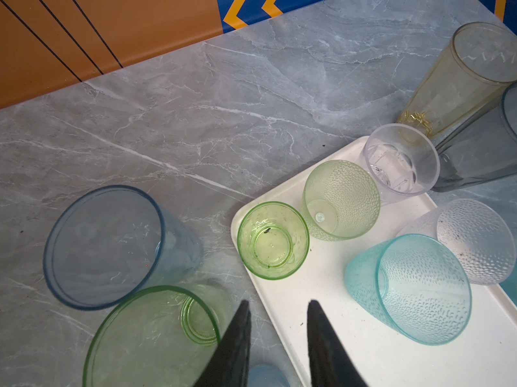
In the wrist camera image, what side-to-side and up-down translation aligns the tool tip with the tray at <414, 362>? Reply in plain English.
Shift 0.163 meters to the right and 0.203 meters down.
What's the along-axis gap between the gripper tips and the tray at <414, 362>? Reply in plain English.
Estimated 0.083 meters.
